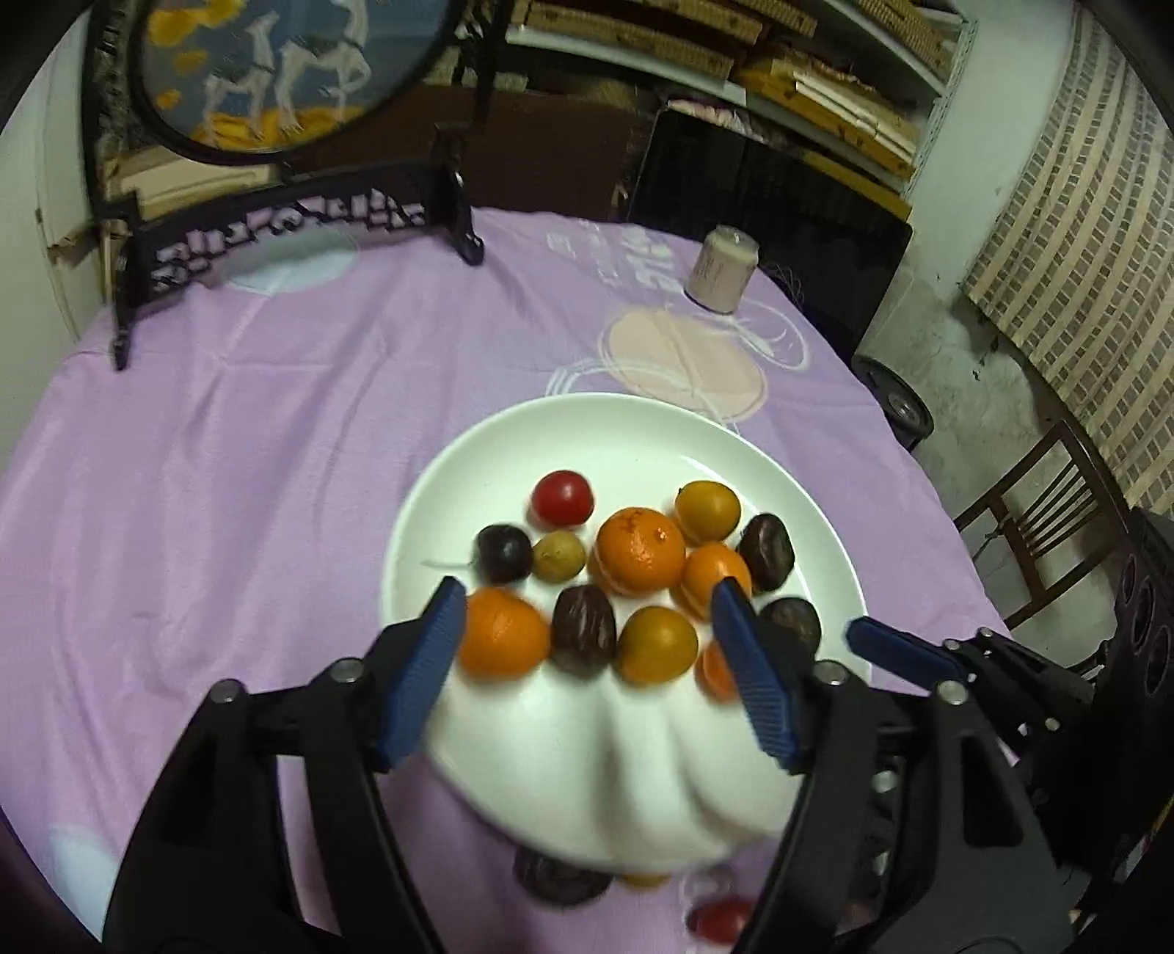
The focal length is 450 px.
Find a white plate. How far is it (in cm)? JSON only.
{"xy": [601, 773], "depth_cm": 16.4}
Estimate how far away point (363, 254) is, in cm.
39.5
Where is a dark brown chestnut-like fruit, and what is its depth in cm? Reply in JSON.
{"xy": [585, 637], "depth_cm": 17.4}
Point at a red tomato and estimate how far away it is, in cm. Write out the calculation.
Position in the image: (560, 501)
Edge pixels: (531, 499), (593, 499)
Apparent size = 593 - 531 = 62 px
True size ≈ 3.1 cm
Depth = focal length × true size / apparent size = 450 × 3.1 / 62 = 22.5 cm
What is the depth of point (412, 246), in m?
0.423
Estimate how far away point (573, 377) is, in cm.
33.7
